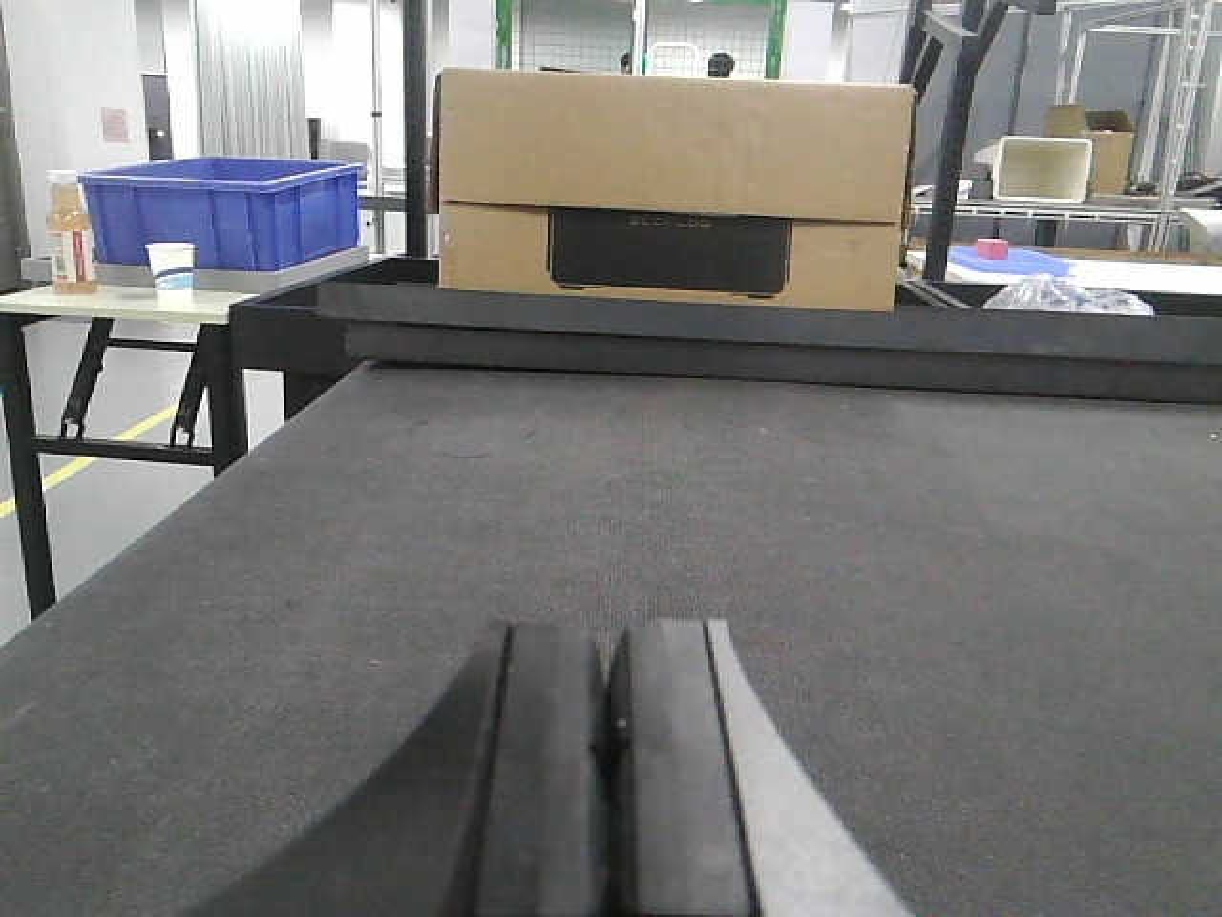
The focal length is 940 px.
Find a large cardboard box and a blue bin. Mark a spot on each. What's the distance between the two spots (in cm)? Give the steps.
Large cardboard box: at (669, 186), depth ≈ 91.8 cm
Blue bin: at (226, 209), depth ≈ 143.9 cm
Difference in the image plane ≈ 63.5 cm
Depth difference = 143.9 - 91.8 = 52.1 cm
Straight-line distance = sqrt(difference in the image plane^2 + depth difference^2) = sqrt(63.5^2 + 52.1^2) = 82.1 cm
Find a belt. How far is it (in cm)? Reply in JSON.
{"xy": [764, 518], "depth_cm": 60.5}
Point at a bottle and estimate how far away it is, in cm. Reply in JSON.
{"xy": [71, 230], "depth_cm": 138.4}
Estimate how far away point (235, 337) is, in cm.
130.9
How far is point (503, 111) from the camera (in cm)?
91.2
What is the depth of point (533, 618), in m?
0.474
